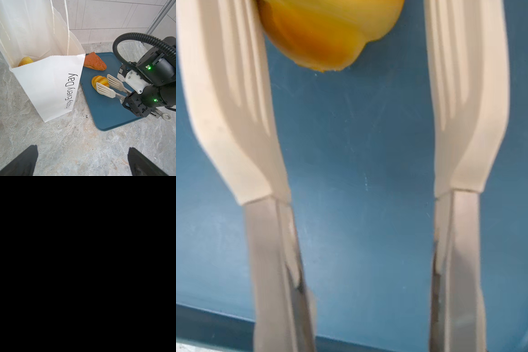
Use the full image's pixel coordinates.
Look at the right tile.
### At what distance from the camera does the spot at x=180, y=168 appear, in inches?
The camera is 5.8 inches from the spot at x=180, y=168.

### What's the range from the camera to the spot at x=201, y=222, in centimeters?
It's 15.4 centimeters away.

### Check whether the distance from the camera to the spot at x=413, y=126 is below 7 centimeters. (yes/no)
no

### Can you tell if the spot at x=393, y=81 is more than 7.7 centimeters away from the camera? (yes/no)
yes

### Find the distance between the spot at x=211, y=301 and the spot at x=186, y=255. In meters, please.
0.026 meters

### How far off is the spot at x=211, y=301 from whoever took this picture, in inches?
That's 6.5 inches.

